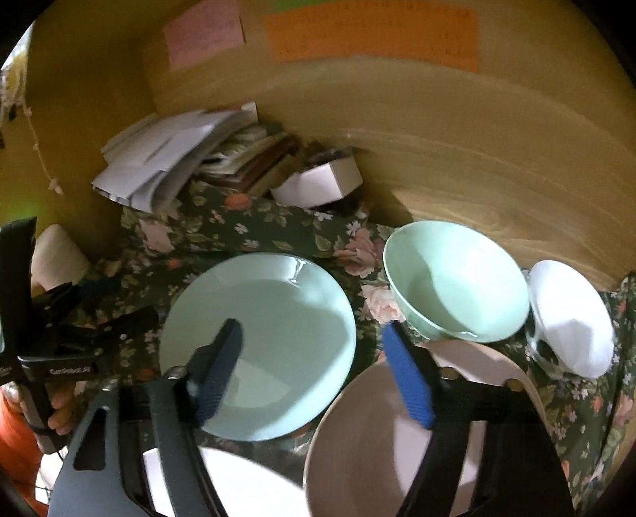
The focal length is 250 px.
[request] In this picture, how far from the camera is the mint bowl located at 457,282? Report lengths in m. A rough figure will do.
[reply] 0.22 meters
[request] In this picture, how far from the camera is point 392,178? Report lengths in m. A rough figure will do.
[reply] 0.25 meters
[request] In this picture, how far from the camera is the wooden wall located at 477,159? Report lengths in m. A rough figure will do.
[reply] 0.18 meters
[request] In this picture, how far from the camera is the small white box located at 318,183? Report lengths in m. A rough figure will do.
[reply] 0.21 meters
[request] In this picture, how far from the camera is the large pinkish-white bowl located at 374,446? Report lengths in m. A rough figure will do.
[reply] 0.13 meters
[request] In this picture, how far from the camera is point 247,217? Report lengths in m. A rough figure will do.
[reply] 0.21 meters
